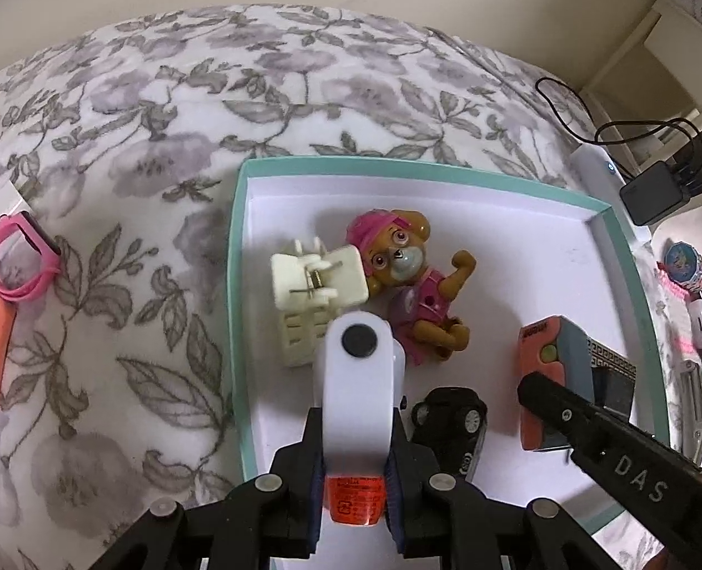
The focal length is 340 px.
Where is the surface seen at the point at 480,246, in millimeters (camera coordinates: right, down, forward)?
(81, -26, 204)

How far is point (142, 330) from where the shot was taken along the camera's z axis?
0.146 m

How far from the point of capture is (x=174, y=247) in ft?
0.545

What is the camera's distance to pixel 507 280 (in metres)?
0.199

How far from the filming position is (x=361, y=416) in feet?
0.289

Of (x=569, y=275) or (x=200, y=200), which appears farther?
(x=569, y=275)

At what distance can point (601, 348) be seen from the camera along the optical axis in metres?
0.179

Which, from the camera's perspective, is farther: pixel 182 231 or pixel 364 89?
pixel 364 89

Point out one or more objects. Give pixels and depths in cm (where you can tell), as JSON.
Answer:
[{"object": "blue-and-orange box", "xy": [551, 372], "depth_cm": 14.3}, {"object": "teal-rimmed white box", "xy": [234, 261], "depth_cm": 14.3}, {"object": "pink watch", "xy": [17, 256]}, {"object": "orange label", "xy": [356, 502], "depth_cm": 11.7}, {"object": "cream hair clip", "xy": [311, 293], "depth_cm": 13.1}, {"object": "black toy car", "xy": [454, 422], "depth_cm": 12.8}]

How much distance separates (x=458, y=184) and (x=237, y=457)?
0.197 metres

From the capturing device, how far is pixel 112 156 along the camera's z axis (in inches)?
7.10

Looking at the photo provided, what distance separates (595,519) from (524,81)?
1.527ft

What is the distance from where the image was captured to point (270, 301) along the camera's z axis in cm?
16.3

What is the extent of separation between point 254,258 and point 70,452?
0.472 feet

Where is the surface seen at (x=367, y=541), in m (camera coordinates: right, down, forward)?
(0.008, 0.120, 0.127)

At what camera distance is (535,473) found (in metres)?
0.155

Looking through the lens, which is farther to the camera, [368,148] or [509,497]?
[368,148]

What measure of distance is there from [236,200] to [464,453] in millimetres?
151
